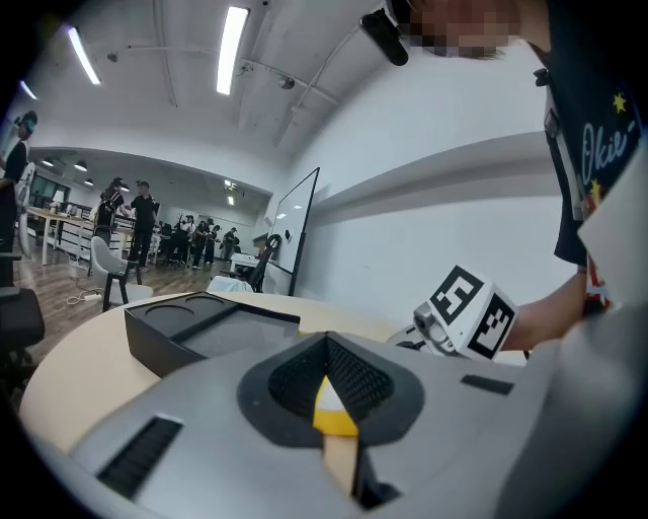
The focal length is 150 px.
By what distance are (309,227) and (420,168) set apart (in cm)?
132.5

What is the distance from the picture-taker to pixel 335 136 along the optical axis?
1.348 meters

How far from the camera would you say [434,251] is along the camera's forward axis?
60.5cm

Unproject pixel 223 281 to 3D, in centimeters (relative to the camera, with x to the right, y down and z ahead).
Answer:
(-84.6, 18.5, 112.4)

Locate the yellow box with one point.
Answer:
(331, 414)

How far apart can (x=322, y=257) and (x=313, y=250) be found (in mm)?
212

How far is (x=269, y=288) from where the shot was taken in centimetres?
269.4

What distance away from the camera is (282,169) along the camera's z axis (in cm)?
280.6

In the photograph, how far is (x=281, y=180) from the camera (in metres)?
2.823

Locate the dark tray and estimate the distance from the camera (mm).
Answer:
(201, 329), 184 mm

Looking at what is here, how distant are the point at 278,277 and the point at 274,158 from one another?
2.375m

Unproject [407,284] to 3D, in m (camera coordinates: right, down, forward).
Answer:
(0.402, 0.123, 0.687)

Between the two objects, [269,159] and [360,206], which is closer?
[360,206]

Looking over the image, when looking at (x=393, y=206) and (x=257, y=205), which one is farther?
(x=257, y=205)

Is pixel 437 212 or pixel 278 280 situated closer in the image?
pixel 437 212

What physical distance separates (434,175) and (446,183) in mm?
72

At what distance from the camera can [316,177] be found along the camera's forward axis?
115.0cm

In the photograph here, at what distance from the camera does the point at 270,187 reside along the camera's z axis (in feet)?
8.943

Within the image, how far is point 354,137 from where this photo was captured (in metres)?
1.039
